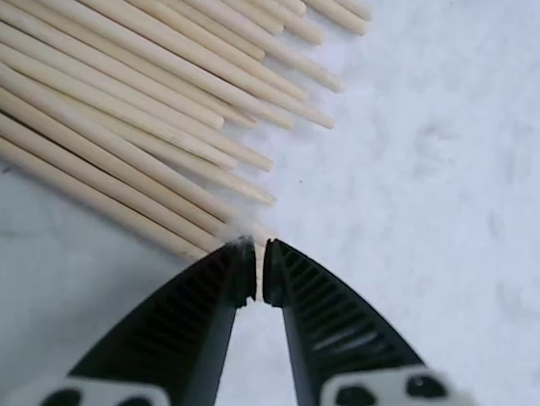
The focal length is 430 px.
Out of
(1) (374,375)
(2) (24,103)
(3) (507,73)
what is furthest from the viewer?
(3) (507,73)

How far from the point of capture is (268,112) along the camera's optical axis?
15.6cm

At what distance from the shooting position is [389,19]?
0.177 m

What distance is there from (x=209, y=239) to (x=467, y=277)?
10.6cm

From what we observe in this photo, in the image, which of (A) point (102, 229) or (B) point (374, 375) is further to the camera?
(A) point (102, 229)

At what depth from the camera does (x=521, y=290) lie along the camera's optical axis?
18.1cm

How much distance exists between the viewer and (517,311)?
7.08 inches

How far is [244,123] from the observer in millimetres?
154

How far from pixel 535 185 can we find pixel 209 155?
0.476 feet

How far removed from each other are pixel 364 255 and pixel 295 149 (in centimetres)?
4.8

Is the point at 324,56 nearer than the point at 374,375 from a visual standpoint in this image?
No

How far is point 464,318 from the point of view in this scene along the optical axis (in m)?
0.172

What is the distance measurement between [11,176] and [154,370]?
0.083 metres

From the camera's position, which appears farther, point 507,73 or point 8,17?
point 507,73

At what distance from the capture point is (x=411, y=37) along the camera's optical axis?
0.179 meters

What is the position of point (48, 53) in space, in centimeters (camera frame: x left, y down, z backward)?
(6.8, -4.6, -13.8)

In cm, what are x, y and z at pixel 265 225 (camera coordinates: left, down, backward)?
(0.2, 0.8, -15.4)

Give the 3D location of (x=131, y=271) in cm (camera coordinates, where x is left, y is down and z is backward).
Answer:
(4.3, 2.1, -13.9)

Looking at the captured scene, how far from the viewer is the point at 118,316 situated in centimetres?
13.8

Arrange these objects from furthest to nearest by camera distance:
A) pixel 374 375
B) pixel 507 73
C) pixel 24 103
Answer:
pixel 507 73 → pixel 24 103 → pixel 374 375

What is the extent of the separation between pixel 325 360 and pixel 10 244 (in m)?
0.100

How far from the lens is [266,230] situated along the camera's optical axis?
0.501ft

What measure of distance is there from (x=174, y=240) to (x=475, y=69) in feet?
0.483
